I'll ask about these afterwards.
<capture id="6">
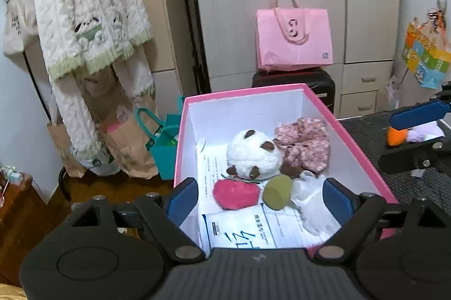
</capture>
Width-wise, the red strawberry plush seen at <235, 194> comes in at 4.0 centimetres.
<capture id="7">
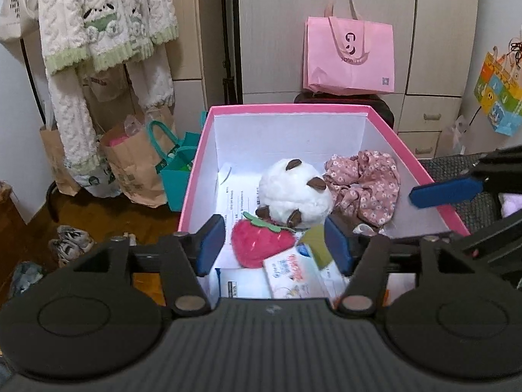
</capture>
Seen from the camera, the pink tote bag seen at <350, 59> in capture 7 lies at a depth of 90.4 centimetres.
